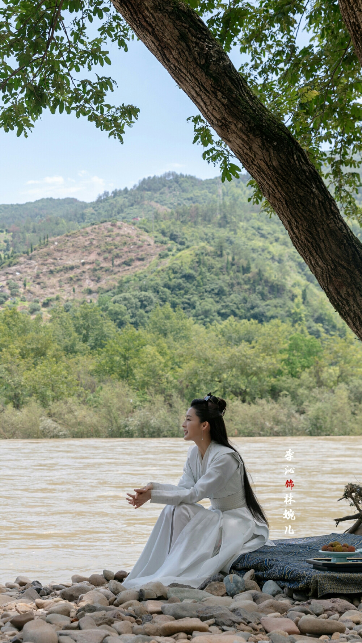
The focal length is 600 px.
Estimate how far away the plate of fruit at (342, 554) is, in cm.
321.3
